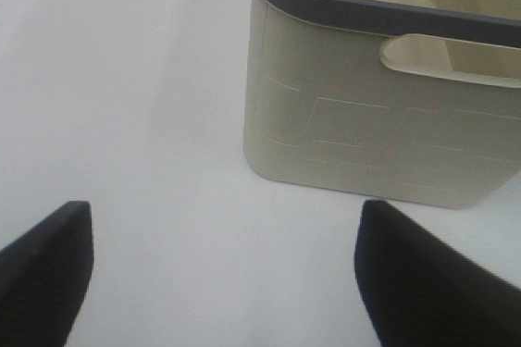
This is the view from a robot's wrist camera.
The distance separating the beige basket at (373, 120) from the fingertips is 0.218 metres.
